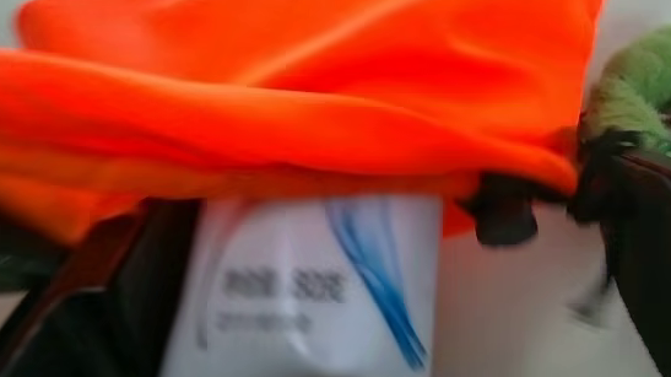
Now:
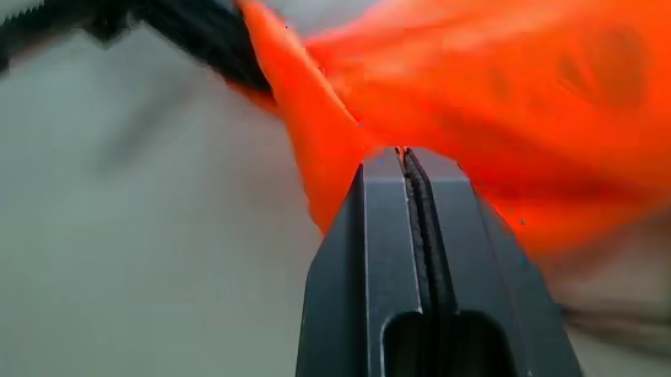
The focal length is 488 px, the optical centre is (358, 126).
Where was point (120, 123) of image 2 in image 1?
out of view
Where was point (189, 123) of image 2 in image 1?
out of view
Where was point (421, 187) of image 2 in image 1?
on the gripper
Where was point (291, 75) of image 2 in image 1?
out of view
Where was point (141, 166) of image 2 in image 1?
out of view
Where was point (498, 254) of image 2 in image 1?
on the gripper
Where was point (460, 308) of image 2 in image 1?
on the gripper
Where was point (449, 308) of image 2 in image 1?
on the gripper
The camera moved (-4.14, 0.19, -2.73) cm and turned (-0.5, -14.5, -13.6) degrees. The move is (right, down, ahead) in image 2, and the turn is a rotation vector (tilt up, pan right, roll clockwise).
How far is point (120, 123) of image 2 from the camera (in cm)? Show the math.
In image 1: out of view, so can't triangulate
Estimated depth ≈ 18.5 cm
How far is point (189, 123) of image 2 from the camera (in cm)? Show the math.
In image 1: out of view, so can't triangulate
Estimated depth ≈ 18.4 cm
